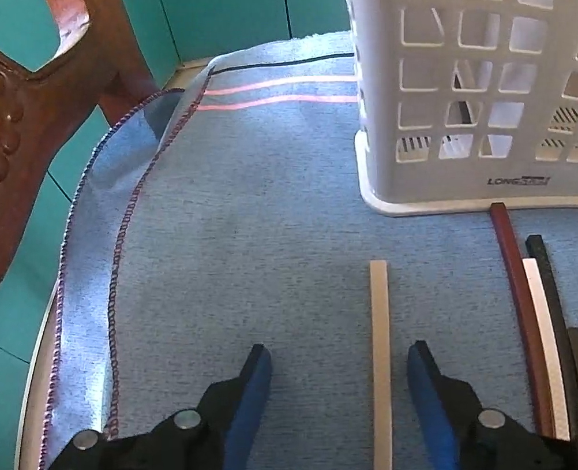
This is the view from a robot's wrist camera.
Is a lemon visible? no
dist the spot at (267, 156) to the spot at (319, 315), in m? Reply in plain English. Best guess: 0.092 meters.
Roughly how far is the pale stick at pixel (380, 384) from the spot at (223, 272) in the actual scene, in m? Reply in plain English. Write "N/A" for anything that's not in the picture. I get 0.077 meters.
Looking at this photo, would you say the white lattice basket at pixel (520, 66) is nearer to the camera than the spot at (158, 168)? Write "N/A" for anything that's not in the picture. yes
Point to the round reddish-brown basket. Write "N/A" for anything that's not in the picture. N/A
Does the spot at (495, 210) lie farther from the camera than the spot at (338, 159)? no
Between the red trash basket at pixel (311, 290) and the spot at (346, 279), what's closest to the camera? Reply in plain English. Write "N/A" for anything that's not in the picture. N/A
